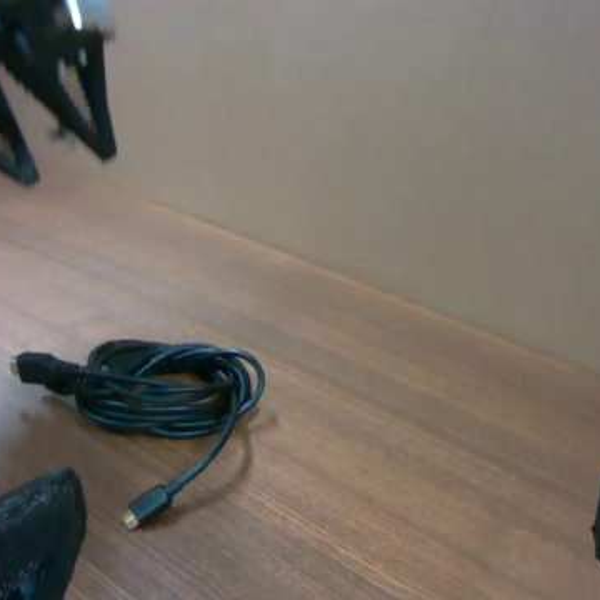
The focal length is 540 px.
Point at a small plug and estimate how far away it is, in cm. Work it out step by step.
Location: (45, 372)
Edge pixels: (11, 360), (73, 380)
Apparent size = sqrt((73 - 11)^2 + (380 - 360)^2) = 65 px
True size: about 4.4 cm
Depth = focal length * true size / apparent size = 540 * 4.4 / 65 = 36.6 cm
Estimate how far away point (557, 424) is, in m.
0.486
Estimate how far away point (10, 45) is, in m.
0.289
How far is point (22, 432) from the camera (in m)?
0.347
